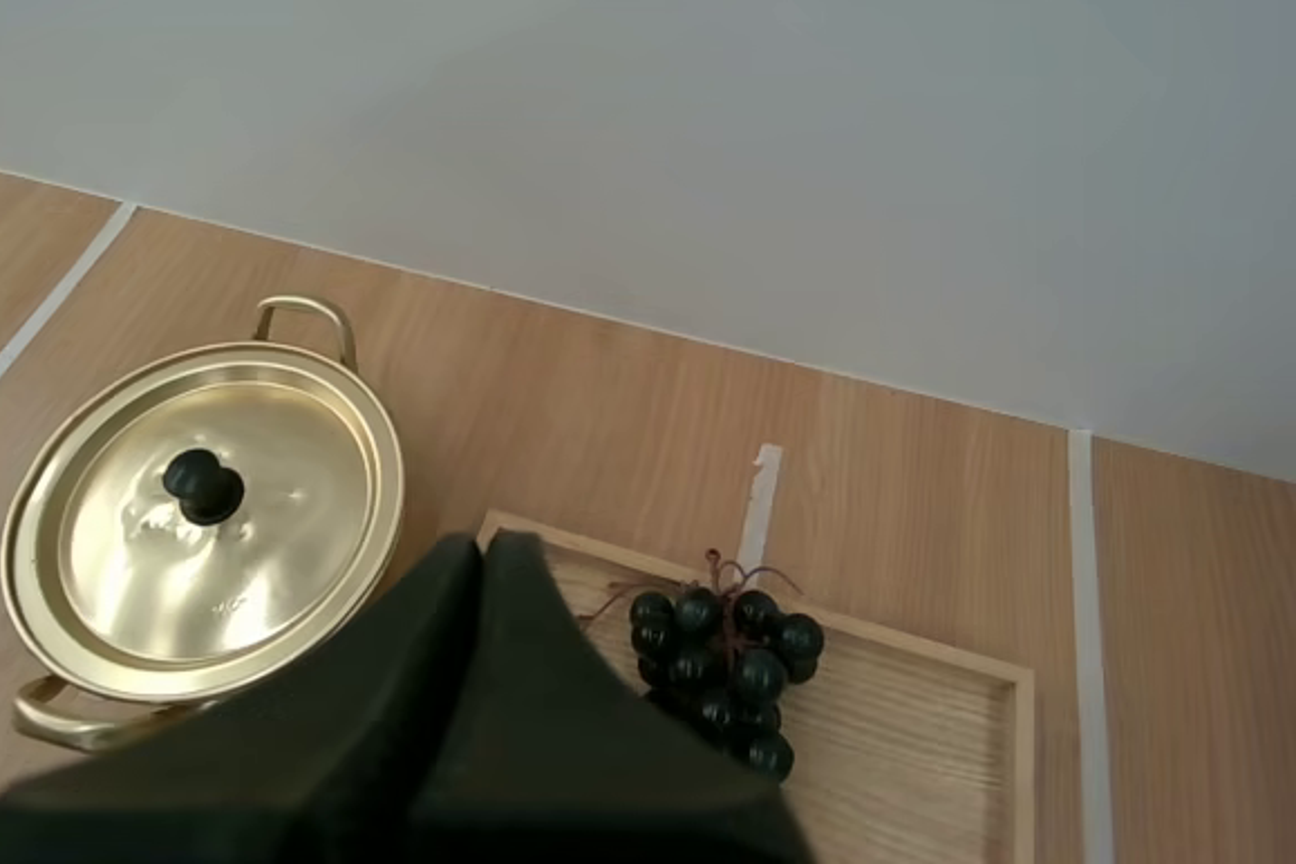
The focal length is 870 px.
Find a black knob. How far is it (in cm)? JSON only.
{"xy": [209, 489], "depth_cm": 35.9}
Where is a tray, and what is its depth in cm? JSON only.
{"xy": [909, 728], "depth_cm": 38.2}
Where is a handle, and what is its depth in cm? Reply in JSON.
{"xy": [269, 305], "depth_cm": 42.9}
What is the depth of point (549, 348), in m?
0.520
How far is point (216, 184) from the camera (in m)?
0.549
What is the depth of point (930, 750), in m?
0.376
